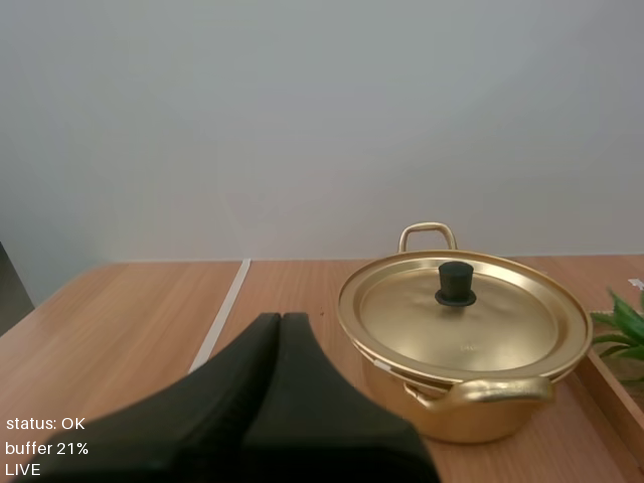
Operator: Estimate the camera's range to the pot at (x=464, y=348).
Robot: About 9.5in
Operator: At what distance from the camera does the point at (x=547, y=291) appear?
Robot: About 11.6in
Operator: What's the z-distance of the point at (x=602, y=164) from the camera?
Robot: About 17.1in
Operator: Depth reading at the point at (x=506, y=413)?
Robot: About 8.7in
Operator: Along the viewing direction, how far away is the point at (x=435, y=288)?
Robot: About 11.8in
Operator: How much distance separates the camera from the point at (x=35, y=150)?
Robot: About 18.5in
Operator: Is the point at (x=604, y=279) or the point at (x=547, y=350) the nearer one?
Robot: The point at (x=547, y=350)
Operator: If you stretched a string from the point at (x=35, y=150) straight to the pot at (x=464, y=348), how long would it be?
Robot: About 20.7in
